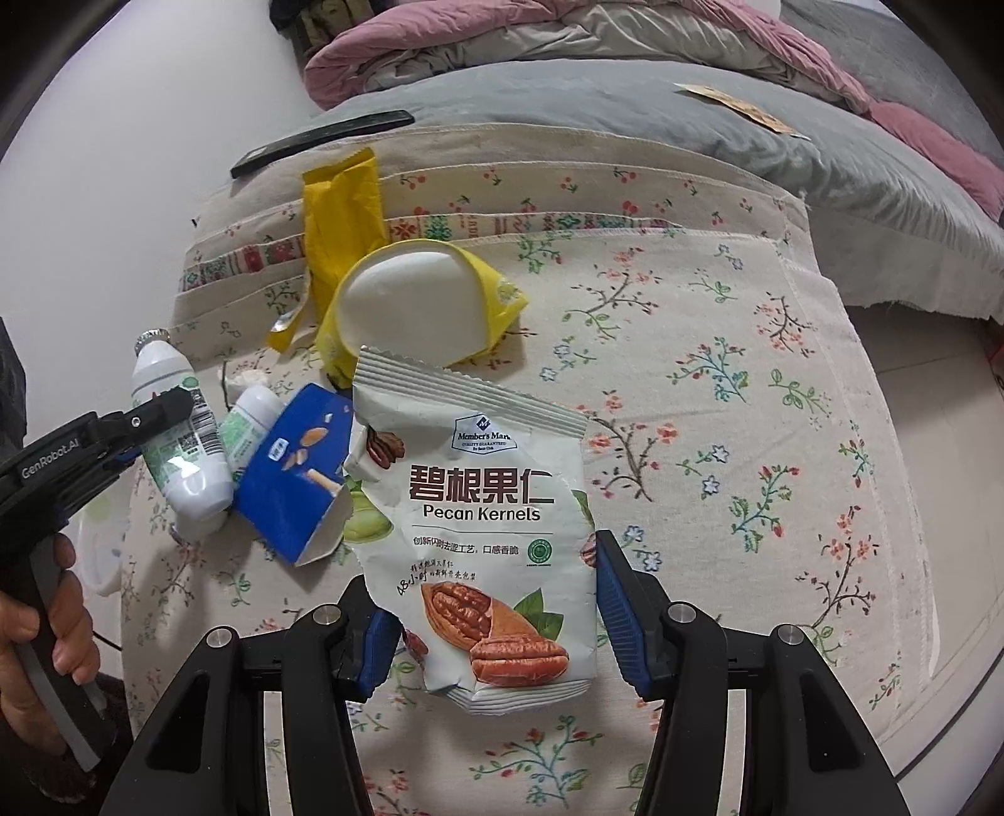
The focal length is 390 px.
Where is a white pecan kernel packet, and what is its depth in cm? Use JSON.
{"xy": [469, 536], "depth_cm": 9.7}
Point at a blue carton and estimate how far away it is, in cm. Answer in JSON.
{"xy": [290, 494], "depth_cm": 17.7}
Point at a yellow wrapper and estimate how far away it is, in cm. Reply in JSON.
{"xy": [343, 208], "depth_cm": 21.1}
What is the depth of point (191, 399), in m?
0.161
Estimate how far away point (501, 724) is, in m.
0.133
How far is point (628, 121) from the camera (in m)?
0.211
